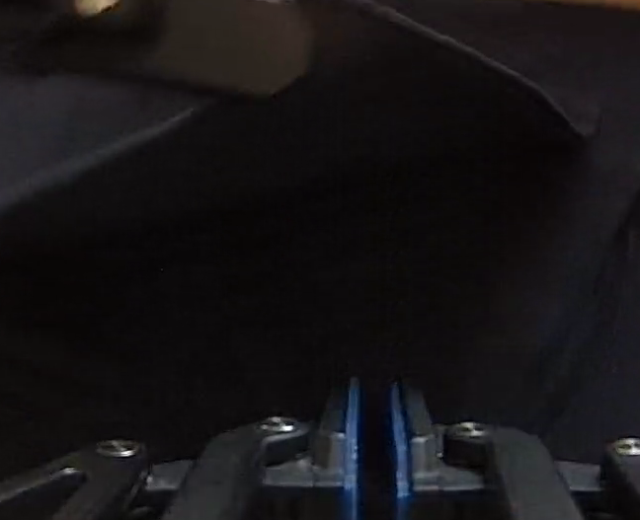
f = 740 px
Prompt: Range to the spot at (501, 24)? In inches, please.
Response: Roughly 9.1in from the viewpoint.

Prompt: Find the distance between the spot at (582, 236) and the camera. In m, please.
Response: It's roughly 0.175m from the lens.

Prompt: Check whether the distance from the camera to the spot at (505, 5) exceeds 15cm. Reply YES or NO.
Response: YES

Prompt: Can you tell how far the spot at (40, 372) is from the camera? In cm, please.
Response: The depth is 19.3cm.

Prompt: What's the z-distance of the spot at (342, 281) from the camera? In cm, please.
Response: Looks like 19.0cm.

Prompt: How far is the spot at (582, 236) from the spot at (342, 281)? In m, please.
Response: Close to 0.062m.

